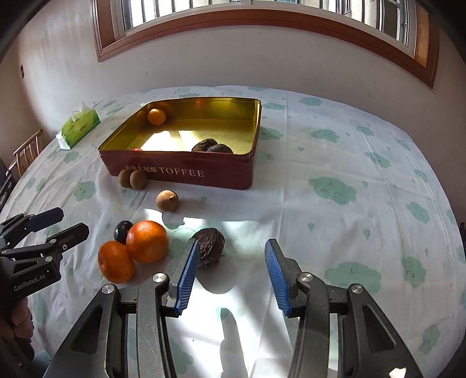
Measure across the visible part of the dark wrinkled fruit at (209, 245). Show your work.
Real size ≈ 3.1 cm
Edges: (206, 228), (213, 263)
Size in pixels = √((213 - 206)² + (263 - 228)²) = 36 px
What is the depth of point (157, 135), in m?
0.309
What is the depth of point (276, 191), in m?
0.212
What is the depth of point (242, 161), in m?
0.184
